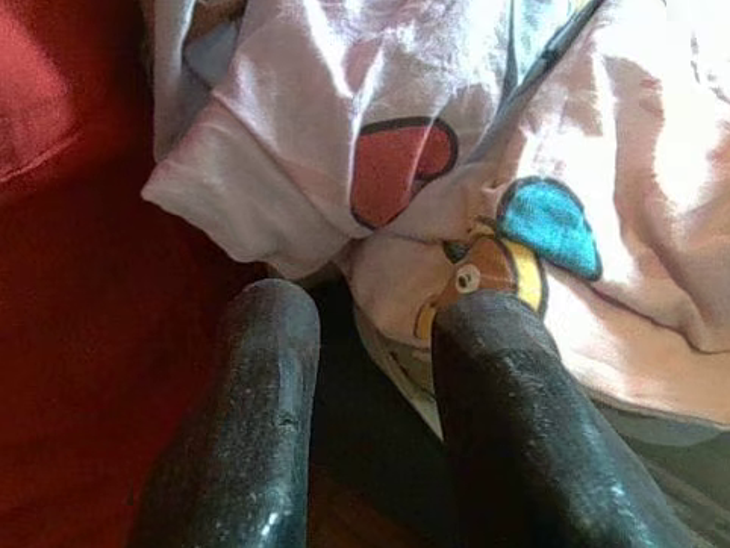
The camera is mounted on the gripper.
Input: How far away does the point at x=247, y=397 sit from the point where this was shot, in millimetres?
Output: 65 millimetres
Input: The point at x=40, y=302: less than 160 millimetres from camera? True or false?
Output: False
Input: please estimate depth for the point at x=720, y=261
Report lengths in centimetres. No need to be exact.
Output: 26 centimetres
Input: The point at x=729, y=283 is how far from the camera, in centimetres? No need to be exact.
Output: 26 centimetres
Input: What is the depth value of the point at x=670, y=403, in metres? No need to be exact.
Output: 0.24 metres
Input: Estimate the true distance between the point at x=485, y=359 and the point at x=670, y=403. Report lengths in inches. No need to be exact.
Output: 8 inches
